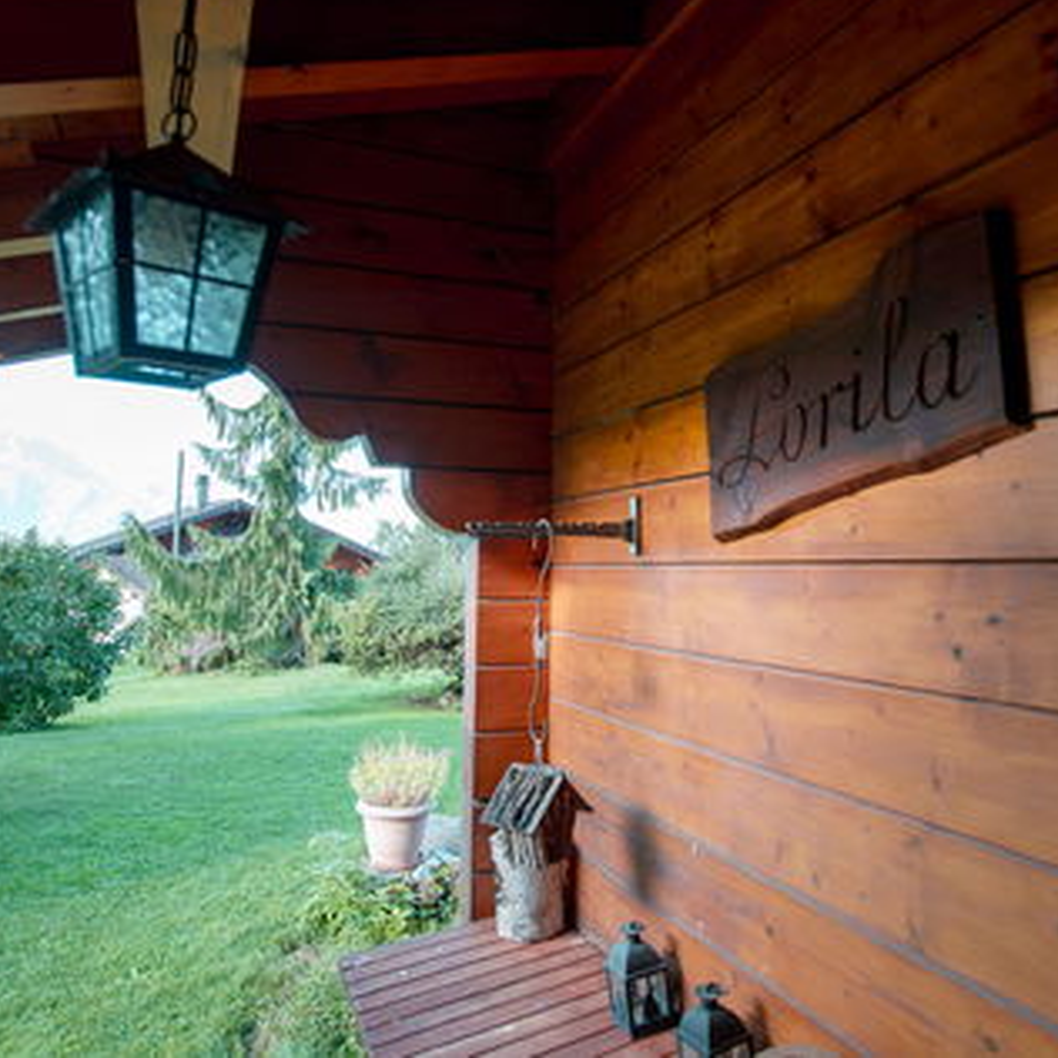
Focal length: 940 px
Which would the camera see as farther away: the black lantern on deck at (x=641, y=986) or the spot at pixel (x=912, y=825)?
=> The black lantern on deck at (x=641, y=986)
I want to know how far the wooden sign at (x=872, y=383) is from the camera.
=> 132.6 centimeters
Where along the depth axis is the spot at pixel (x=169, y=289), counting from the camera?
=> 138.4 centimeters
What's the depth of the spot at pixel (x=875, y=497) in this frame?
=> 134.5 centimeters
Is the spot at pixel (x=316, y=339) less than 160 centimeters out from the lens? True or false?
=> False
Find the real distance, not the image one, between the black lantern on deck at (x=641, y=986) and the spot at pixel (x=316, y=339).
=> 148.8 centimeters
